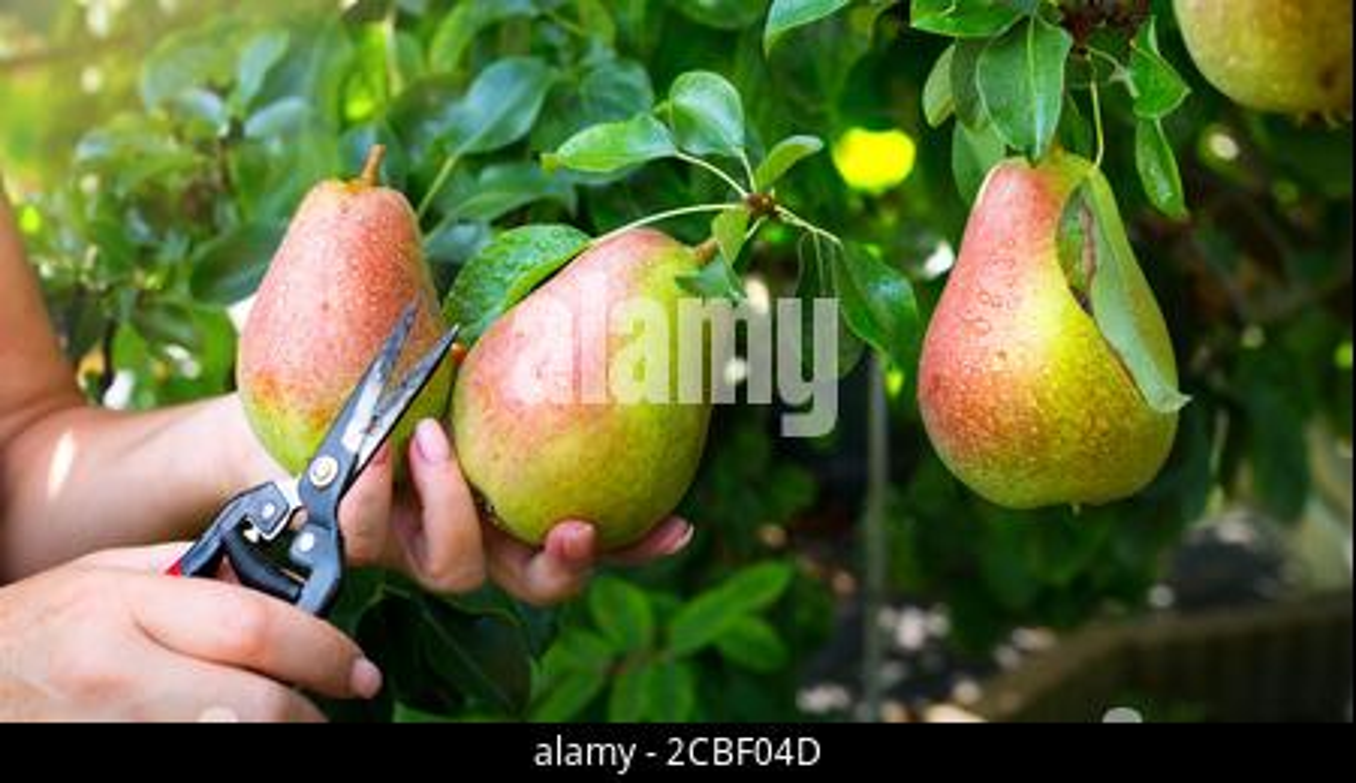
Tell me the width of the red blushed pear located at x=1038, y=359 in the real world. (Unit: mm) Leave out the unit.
74
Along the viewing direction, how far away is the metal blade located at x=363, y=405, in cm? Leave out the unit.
89.3
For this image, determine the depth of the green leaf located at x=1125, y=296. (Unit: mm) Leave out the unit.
879
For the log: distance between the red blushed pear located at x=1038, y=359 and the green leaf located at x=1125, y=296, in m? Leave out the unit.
0.031
